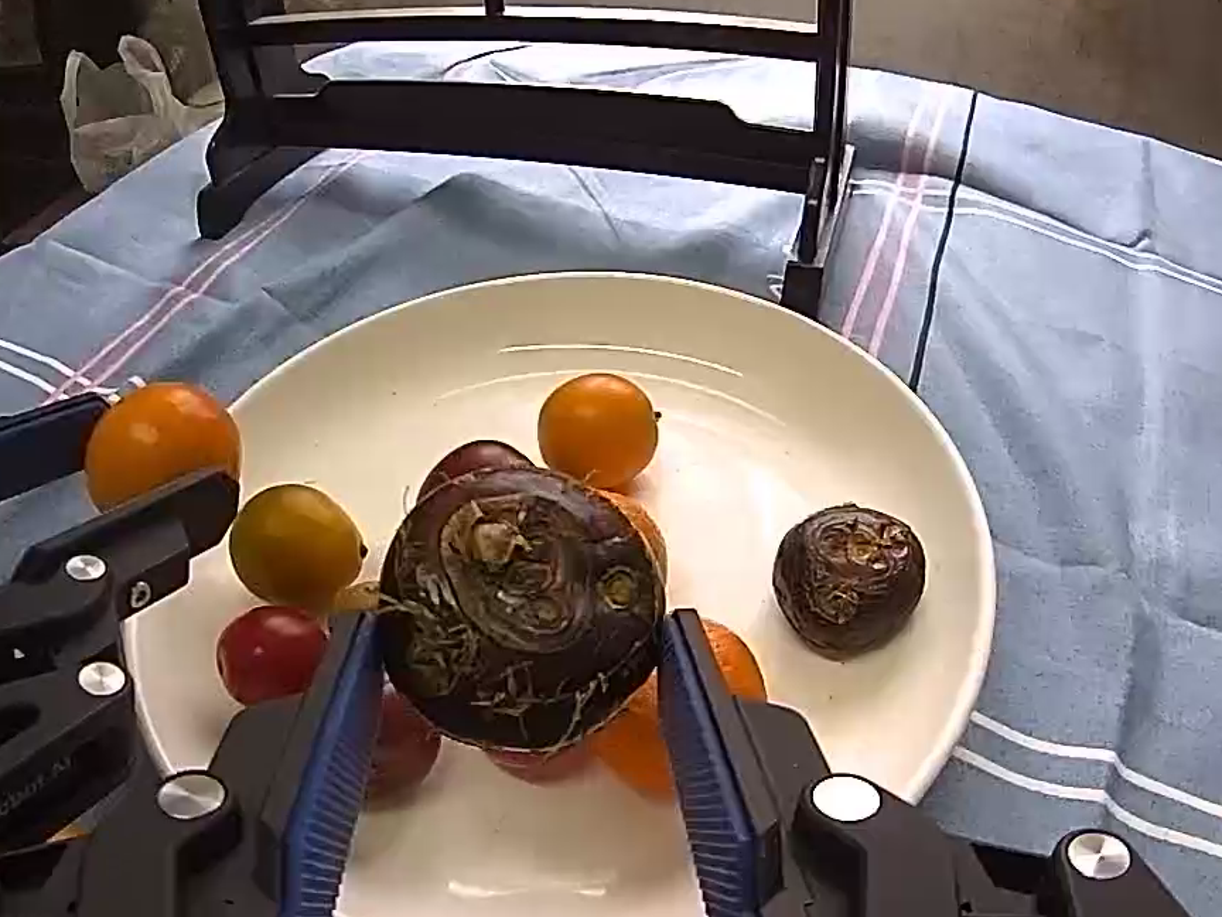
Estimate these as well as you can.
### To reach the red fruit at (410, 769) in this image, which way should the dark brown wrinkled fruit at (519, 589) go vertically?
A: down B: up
A: down

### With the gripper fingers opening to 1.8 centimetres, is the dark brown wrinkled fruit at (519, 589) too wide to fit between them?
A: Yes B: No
A: Yes

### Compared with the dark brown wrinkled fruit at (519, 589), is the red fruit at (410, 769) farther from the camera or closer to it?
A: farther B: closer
A: farther

